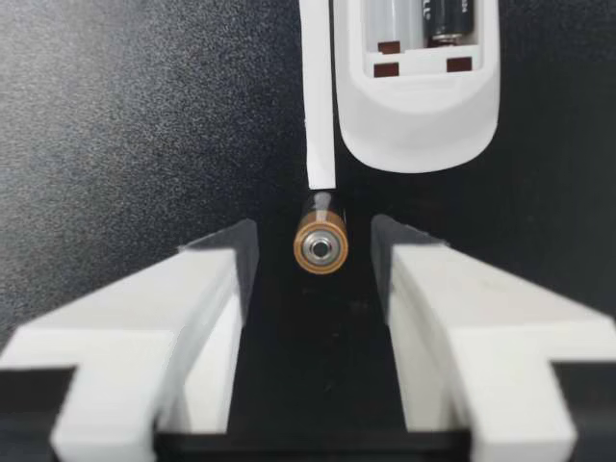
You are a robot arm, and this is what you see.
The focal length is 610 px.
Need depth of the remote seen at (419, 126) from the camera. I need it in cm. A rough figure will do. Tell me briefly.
It's about 17 centimetres away.
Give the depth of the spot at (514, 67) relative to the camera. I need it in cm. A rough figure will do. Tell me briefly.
19 centimetres.
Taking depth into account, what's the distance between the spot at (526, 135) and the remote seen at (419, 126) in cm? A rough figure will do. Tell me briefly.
It comes to 4 centimetres.
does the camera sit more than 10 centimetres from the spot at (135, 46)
yes
